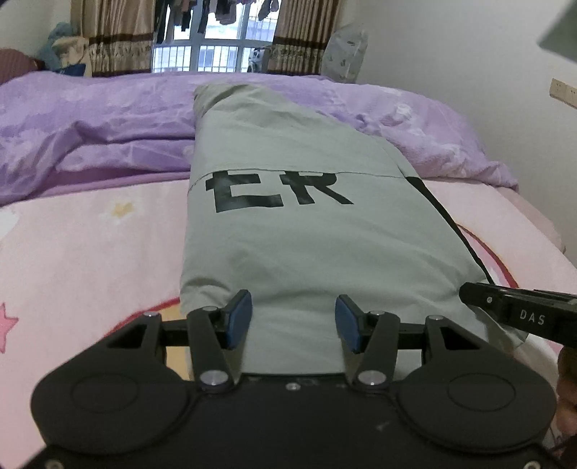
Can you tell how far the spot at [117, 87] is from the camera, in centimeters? 43.4 cm
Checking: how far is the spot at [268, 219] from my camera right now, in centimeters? 18.3 cm
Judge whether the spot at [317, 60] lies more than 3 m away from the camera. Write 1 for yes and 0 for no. 0
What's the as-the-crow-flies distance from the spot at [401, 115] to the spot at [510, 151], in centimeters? 88.5 cm
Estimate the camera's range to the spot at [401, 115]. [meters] 0.562 m
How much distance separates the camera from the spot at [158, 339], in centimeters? 7.5 cm
